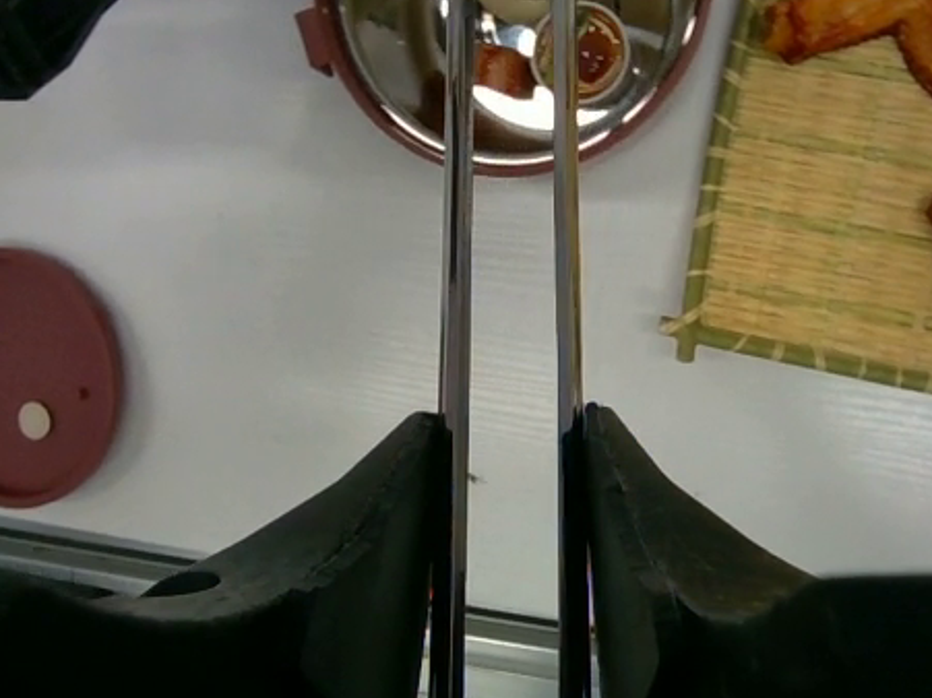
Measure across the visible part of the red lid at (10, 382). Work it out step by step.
Physical size ≈ 14.5 cm
Endpoints: (10, 250), (10, 506)
Size in the image = 506 - 250 = 256 px
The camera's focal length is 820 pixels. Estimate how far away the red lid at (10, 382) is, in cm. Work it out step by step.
Distance = focal length * physical size / size in the image = 820 * 14.5 / 256 = 46.4 cm
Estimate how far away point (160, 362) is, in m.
0.44
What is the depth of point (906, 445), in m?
0.38
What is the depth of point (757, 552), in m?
0.08
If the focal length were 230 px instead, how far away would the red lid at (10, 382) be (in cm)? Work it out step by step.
Distance = focal length * physical size / size in the image = 230 * 14.5 / 256 = 13.0 cm
